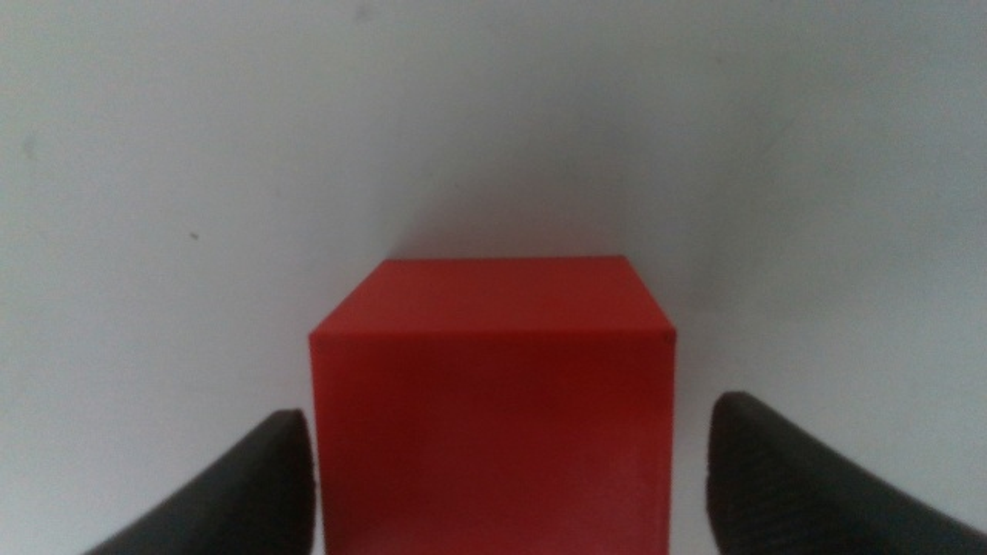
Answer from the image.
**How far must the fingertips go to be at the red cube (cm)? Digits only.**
3.1

